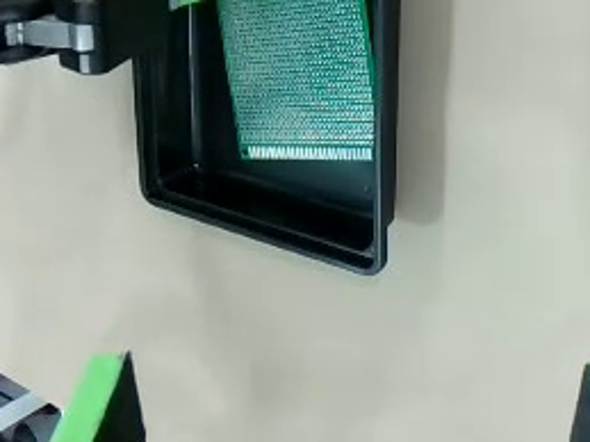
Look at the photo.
Prompt: camera to point (219, 324) distance pls
Response: About 43.7 centimetres.

Prompt: Along the viewing direction, how far away is point (151, 297)?
Response: About 46.5 centimetres.

Prompt: Can you tell how far point (367, 356) is from the camera?
Response: About 38.0 centimetres.

